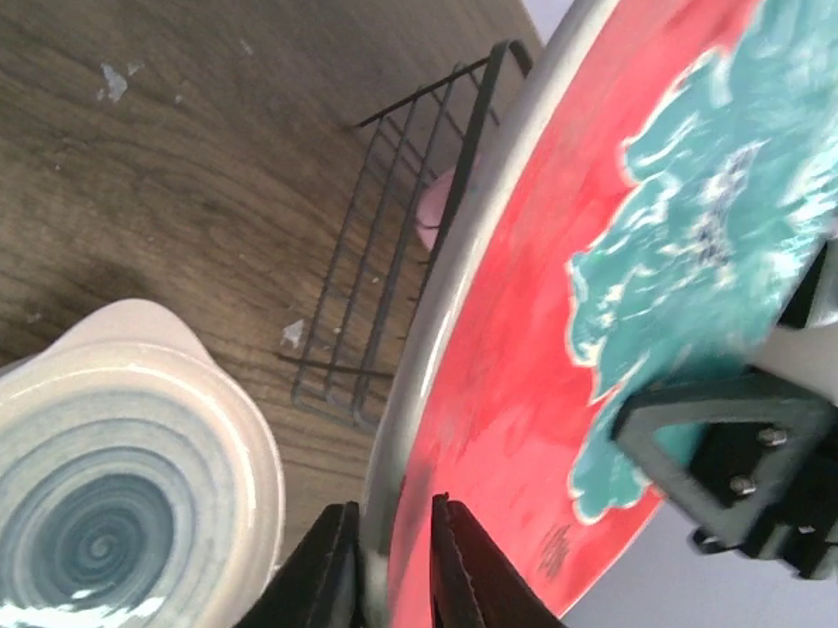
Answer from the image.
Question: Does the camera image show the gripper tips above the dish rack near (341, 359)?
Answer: No.

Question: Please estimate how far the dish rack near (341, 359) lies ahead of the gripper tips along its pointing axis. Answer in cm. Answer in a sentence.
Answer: That'd be 26.8 cm.

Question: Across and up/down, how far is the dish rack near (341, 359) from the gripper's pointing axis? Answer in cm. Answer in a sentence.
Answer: Move the gripper 3.6 cm left and 10.6 cm down.

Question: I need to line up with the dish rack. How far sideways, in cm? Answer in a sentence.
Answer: My estimate is 3.6 cm left.

